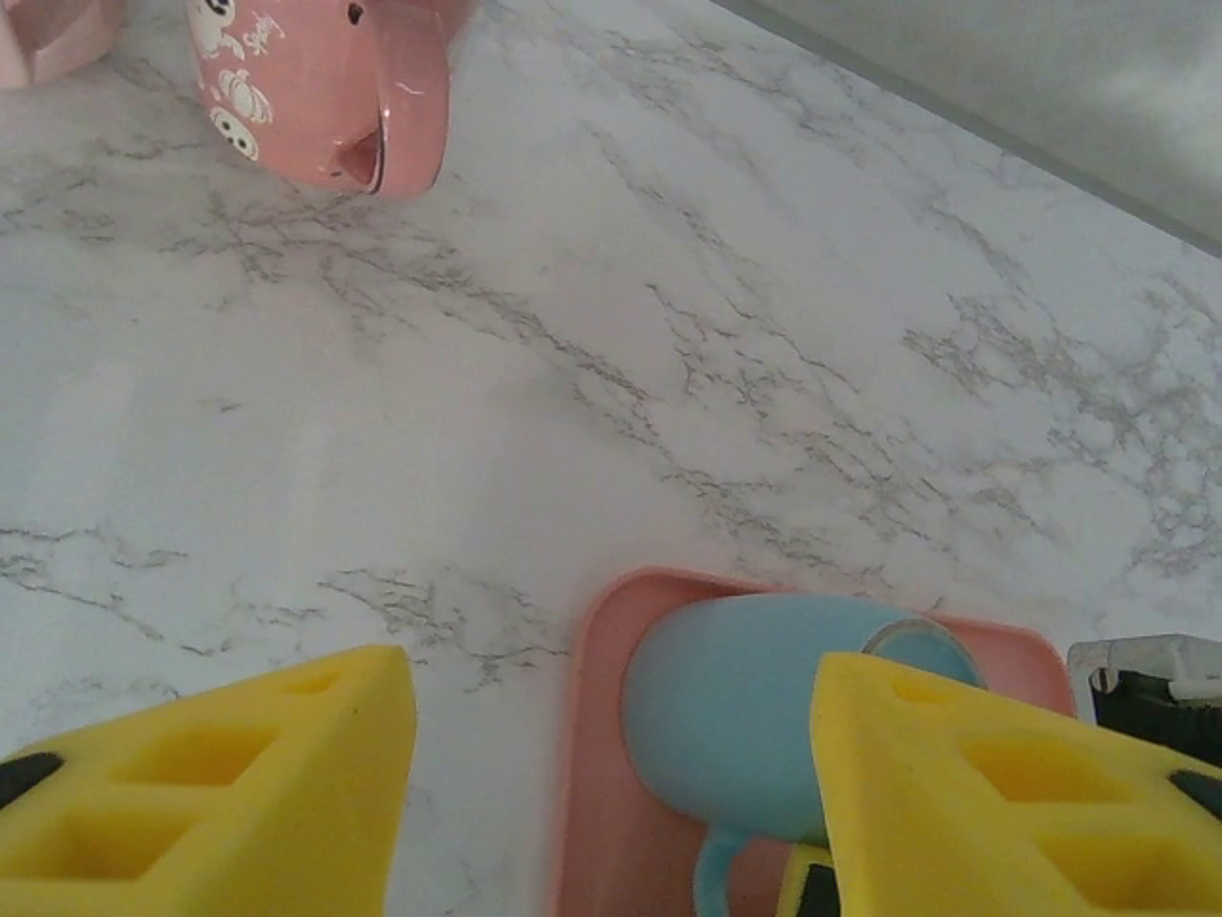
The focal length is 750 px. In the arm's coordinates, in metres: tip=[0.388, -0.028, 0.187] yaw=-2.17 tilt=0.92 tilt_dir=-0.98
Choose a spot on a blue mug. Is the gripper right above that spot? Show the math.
Blue mug: at (718, 682)
Spot straight below the gripper: (380, 689)
Error right in the picture ≈ 0.092 m
Error up in the picture ≈ 0.004 m
Picture right, in the arm's axes = (cos(yaw), sin(yaw)) = (cos(-2.17), sin(-2.17)) = (-0.564, -0.826)
Picture up, in the arm's axes = (-sin(yaw), cos(yaw)) = (0.826, -0.564)
Move = error right * picture right + error up * picture up = 0.092 * (-0.564, -0.826) + 0.004 * (0.826, -0.564) = (-0.049, -0.078) m
Target = tip + move = (0.388, -0.028) + (-0.049, -0.078) = (0.339, -0.106) m
Length of the move = sqrt((-0.049)^2 + (-0.078)^2) = 0.092 m
Lined up (within 0.02 m)? 0.092 >= 0.02, so no
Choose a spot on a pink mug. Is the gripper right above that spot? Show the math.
Pink mug: at (329, 90)
Spot straight below the gripper: (380, 689)
Error right in the picture ≈ -0.045 m
Error up in the picture ≈ 0.173 m
Picture right, in the arm's axes = (cos(yaw), sin(yaw)) = (cos(-2.17), sin(-2.17)) = (-0.564, -0.826)
Picture up, in the arm's axes = (-sin(yaw), cos(yaw)) = (0.826, -0.564)
Move = error right * picture right + error up * picture up = -0.045 * (-0.564, -0.826) + 0.173 * (0.826, -0.564) = (0.168, -0.060) m
Target = tip + move = (0.388, -0.028) + (0.168, -0.060) = (0.556, -0.088) m
Length of the move = sqrt(0.168^2 + (-0.060)^2) = 0.178 m
Lined up (within 0.02 m)? 0.178 >= 0.02, so no
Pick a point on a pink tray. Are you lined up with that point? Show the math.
Pink tray: at (625, 851)
Spot straight below the gripper: (380, 689)
Error right in the picture ≈ 0.089 m
Error up in the picture ≈ -0.053 m
Picture right, in the arm's axes = (cos(yaw), sin(yaw)) = (cos(-2.17), sin(-2.17)) = (-0.564, -0.826)
Picture up, in the arm's axes = (-sin(yaw), cos(yaw)) = (0.826, -0.564)
Move = error right * picture right + error up * picture up = 0.089 * (-0.564, -0.826) + (-0.053) * (0.826, -0.564) = (-0.094, -0.044) m
Target = tip + move = (0.388, -0.028) + (-0.094, -0.044) = (0.294, -0.072) m
Length of the move = sqrt((-0.094)^2 + (-0.044)^2) = 0.104 m
Lined up (within 0.02 m)? 0.104 >= 0.02, so no
